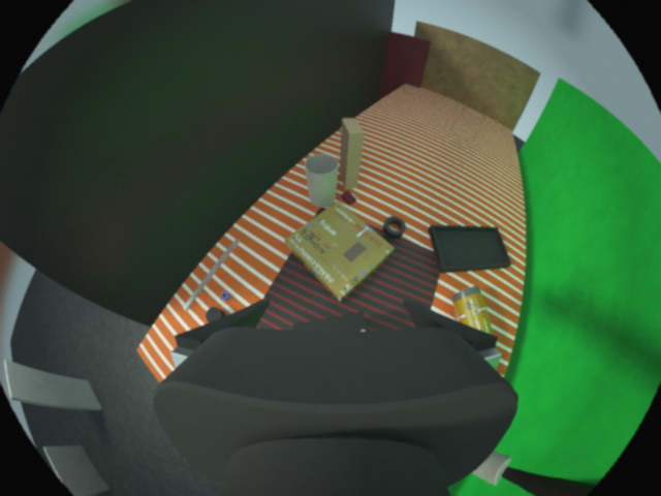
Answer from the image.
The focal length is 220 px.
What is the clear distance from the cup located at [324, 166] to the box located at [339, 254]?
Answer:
1.6cm
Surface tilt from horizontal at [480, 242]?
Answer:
0°
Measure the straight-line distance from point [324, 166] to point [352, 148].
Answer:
8.4cm
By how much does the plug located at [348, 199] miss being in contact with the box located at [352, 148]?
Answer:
1.4cm
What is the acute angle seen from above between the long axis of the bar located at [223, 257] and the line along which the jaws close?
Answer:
61°
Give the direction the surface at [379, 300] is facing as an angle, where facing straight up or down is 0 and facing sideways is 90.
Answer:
0°
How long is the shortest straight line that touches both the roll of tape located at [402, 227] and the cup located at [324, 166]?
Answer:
13.5cm
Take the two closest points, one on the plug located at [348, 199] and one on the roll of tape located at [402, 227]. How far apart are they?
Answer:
9.2cm
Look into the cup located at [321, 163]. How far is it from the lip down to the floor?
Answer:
10.5cm
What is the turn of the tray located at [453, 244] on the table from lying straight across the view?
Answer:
1°
